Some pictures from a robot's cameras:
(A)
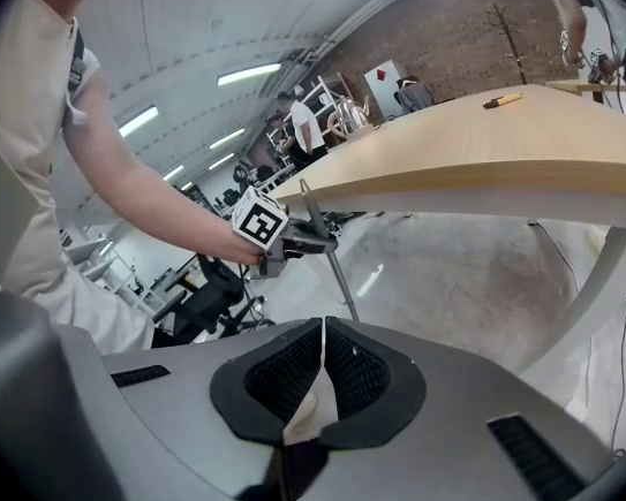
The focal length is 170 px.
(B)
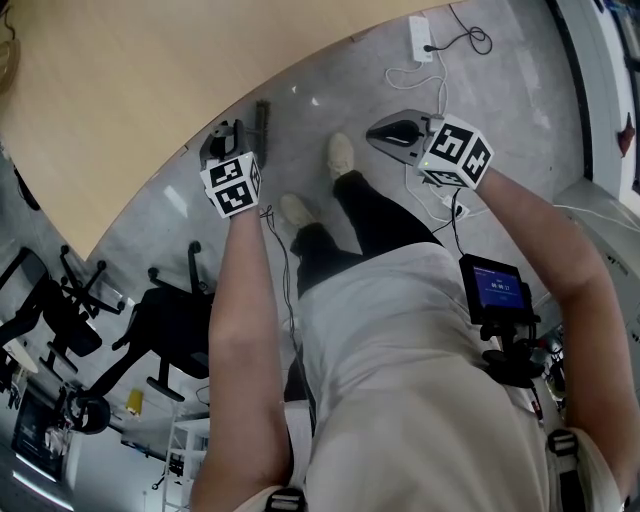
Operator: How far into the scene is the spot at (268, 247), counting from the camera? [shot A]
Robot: 27.8 cm
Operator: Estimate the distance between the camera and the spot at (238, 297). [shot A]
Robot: 92.2 cm
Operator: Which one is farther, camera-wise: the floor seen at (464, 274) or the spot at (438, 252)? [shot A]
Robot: the spot at (438, 252)
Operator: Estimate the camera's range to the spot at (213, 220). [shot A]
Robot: 26.0 cm
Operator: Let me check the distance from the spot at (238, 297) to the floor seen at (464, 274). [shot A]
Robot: 115.4 cm
